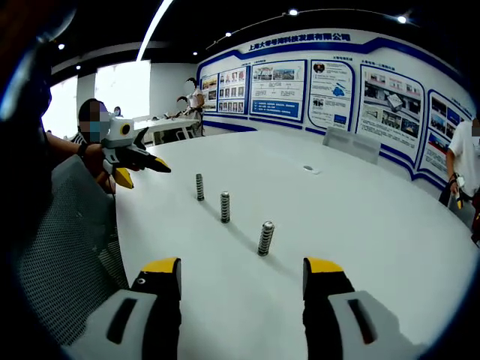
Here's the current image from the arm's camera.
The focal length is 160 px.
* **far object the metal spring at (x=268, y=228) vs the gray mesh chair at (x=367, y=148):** gray mesh chair
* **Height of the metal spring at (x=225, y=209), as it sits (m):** 0.06
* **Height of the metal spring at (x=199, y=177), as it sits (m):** 0.05
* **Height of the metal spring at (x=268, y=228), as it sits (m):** 0.06
